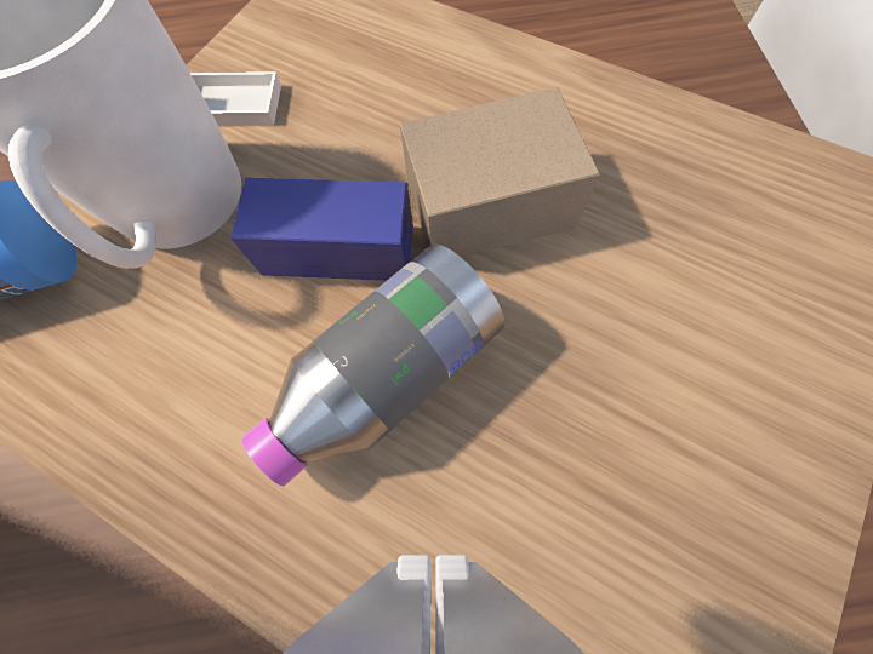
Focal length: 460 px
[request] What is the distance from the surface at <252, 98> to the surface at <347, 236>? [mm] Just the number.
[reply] 171
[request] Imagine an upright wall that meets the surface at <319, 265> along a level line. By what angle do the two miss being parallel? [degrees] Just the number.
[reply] 0
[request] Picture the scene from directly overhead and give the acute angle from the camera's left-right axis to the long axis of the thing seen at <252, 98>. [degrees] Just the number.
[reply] 1
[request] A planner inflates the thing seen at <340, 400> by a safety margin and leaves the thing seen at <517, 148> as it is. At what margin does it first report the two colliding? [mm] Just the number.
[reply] 9
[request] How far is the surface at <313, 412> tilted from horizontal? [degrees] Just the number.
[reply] 34
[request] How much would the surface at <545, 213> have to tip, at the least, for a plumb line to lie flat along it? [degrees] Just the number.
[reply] 0
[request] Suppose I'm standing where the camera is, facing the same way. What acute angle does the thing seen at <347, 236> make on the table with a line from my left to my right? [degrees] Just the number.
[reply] 4
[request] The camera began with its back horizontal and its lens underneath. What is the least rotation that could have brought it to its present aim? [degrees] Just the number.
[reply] 21
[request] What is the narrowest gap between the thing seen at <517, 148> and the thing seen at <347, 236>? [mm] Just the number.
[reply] 5
